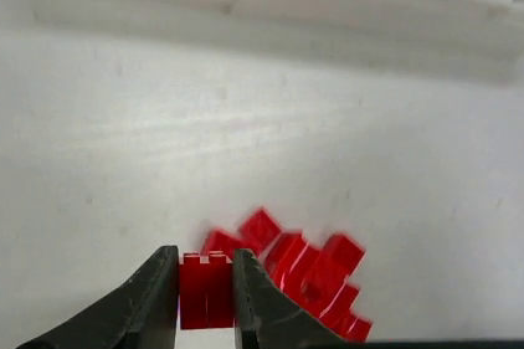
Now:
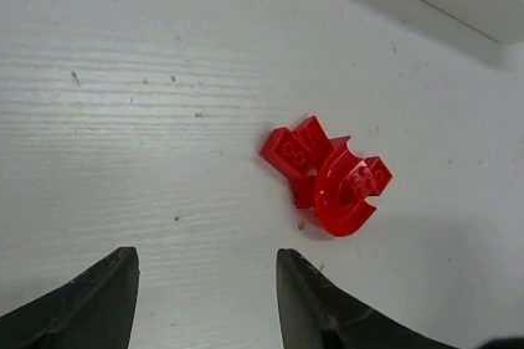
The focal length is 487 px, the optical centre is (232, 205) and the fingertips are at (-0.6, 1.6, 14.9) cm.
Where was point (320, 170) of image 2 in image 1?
[279, 266]
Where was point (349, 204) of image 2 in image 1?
[320, 300]
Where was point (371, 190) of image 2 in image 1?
[340, 276]
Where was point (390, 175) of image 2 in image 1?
[361, 251]
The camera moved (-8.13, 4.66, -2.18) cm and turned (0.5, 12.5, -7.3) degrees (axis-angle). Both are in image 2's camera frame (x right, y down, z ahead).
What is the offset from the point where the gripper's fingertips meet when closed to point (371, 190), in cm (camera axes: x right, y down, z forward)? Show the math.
Match in image 1: (340, 276)
Lens distortion: small
Corrected for the turn = (340, 276) rotated by (-0.5, -12.5, 7.3) degrees = (222, 285)
Disparity in x = 222 - 371 = -149 px
Pixels from centre = 222 - 232 = -10 px
Depth = (focal length * move right - pixels from centre * move ahead) / disparity = (487 * (-8.13) - (-10) * (-2.18)) / (-149) = (-3959.31 - 21.8) / (-149) = -3981.11 / (-149) = 26.7 cm
Right of the camera = (x - centre x) * depth / focal length = (371 - 232) * 26.7 / 487 = 7.6 cm
Down from the camera = (y - centre y) * depth / focal length = (190 - 205) * 26.7 / 487 = -0.8 cm
Offset = (right, down, depth) - fingertips = (7.6, -0.8, 26.7) - (-0.6, 1.6, 14.9) = (8.2, -2.4, 11.8) cm
Would the fingertips close on that exact spot? no
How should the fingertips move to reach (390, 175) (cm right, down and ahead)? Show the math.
Match in image 1: (361, 251)
Lens distortion: small
Corrected for the turn = (361, 251) rotated by (-0.5, -12.5, 7.3) degrees = (245, 263)
Disparity in x = 245 - 390 = -145 px
Pixels from centre = 245 - 232 = 13 px
Depth = (focal length * move right - pixels from centre * move ahead) / disparity = (487 * (-8.13) - 13 * (-2.18)) / (-145) = (-3959.31 - (-28.34)) / (-145) = -3930.97 / (-145) = 27.1 cm
Right of the camera = (x - centre x) * depth / focal length = (390 - 232) * 27.1 / 487 = 8.8 cm
Down from the camera = (y - centre y) * depth / focal length = (175 - 205) * 27.1 / 487 = -1.7 cm
Offset = (right, down, depth) - fingertips = (8.8, -1.7, 27.1) - (-0.6, 1.6, 14.9) = (9.4, -3.3, 12.2) cm
Would the fingertips close on that exact spot? no
